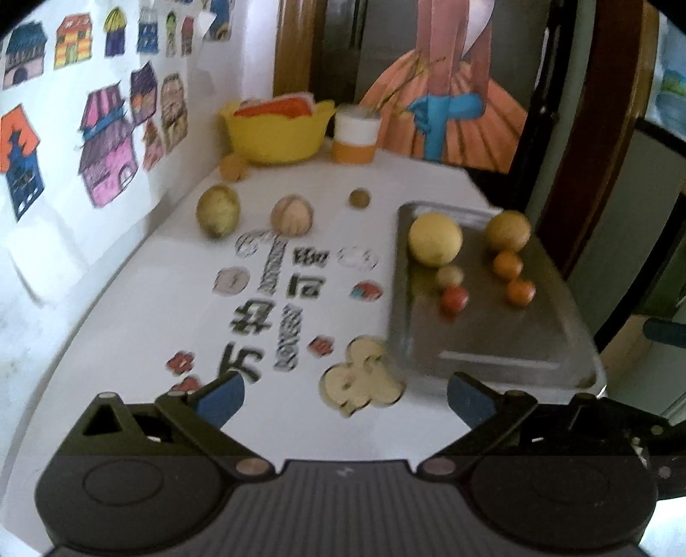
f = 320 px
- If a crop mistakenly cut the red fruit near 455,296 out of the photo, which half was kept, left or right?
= left
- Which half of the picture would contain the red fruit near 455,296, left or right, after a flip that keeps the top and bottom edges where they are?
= left
